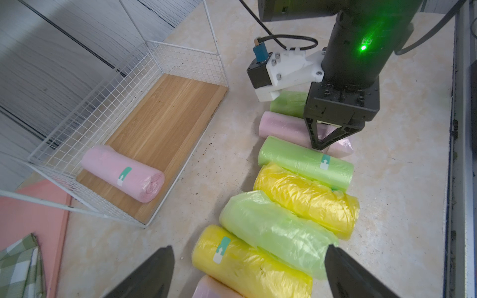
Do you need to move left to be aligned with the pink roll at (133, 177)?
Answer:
Yes.
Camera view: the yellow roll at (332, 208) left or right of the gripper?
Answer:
To line up with the yellow roll at (332, 208), the gripper must shift right.
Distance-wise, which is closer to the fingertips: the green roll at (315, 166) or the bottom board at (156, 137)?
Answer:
Comparing distances from the fingertips to the green roll at (315, 166) and to the bottom board at (156, 137), the shorter one belongs to the green roll.
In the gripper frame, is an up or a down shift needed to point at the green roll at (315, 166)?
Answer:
For pointing at the green roll at (315, 166), the required vertical shift in the tool frame is down.
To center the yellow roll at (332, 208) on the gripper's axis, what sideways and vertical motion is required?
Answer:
To center the yellow roll at (332, 208) on the tool axis, the gripper moves 10.3 cm right and 5.0 cm down.
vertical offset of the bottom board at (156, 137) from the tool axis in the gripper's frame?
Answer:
In the gripper's frame, the vertical correction needed to align with the bottom board at (156, 137) is 2.7 cm down.
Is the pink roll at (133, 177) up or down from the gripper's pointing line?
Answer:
To aim directly at the pink roll at (133, 177), the end effector must shift, in its own frame, down.
